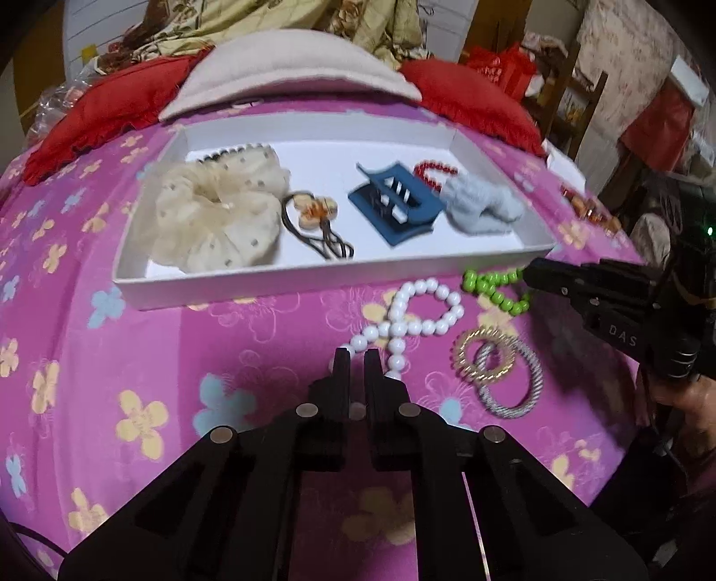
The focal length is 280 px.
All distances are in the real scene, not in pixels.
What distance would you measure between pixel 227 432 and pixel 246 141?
11.34 inches

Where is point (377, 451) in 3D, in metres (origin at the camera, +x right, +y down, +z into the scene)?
(0.007, 0.044, 0.067)

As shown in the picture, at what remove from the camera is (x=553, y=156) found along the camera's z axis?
41.5 cm

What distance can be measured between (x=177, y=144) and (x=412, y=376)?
0.966ft

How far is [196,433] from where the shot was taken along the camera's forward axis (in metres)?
0.110

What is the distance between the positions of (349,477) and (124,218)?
260 millimetres

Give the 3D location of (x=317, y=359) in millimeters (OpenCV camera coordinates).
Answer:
(-20, 36, 145)

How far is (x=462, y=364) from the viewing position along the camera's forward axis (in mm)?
150

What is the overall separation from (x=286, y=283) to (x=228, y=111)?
1.129 feet

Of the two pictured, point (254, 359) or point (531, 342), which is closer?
point (254, 359)

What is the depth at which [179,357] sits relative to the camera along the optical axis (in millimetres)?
129

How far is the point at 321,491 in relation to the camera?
107 millimetres

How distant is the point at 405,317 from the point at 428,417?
0.097 meters

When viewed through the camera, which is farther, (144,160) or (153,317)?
(144,160)

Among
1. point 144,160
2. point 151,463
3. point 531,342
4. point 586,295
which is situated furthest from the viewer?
point 144,160

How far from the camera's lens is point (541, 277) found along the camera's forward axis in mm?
168

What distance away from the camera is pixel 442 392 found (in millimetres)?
145

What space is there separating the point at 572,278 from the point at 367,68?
425 millimetres

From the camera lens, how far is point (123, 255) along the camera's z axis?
123mm

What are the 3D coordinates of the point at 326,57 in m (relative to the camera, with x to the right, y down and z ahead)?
(-0.043, -0.366, 0.313)

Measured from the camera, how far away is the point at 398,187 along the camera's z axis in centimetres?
22.7

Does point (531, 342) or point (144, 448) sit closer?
point (144, 448)

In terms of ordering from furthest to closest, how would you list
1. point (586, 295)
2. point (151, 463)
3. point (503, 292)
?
point (503, 292) > point (586, 295) > point (151, 463)
